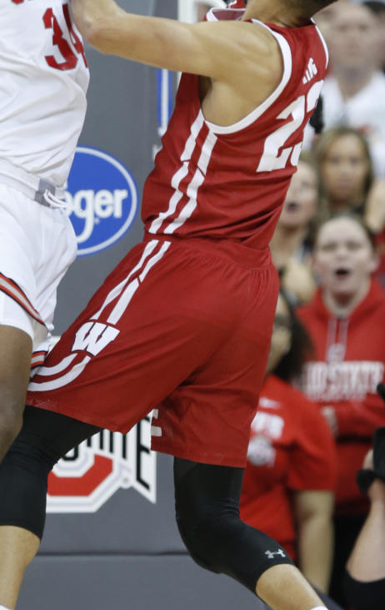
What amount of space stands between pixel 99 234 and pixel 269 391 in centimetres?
141

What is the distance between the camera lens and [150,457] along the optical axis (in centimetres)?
1315

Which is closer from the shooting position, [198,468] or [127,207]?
[198,468]

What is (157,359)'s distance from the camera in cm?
968

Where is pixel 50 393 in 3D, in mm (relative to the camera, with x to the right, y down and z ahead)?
(-400, 248, 9722)

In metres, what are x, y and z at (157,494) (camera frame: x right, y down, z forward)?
(-0.13, 0.72, 13.10)

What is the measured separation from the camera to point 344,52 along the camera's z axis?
18945mm

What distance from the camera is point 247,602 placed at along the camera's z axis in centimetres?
1277

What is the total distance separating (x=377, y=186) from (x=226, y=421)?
297 inches

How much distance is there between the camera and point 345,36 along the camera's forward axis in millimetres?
18973

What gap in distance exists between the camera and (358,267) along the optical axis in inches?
606

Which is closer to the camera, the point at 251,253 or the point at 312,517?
the point at 251,253

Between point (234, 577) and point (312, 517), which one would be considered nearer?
point (234, 577)

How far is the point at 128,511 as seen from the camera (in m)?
13.1

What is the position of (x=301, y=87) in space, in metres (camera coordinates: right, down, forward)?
(0.31, -0.62, 9.91)

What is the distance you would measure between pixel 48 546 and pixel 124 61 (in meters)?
1.94

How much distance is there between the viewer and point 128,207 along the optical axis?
13.3 m

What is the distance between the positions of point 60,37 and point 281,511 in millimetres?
4416

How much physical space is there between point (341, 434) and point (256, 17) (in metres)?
5.04

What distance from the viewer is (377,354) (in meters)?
15.2

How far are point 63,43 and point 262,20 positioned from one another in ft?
1.91
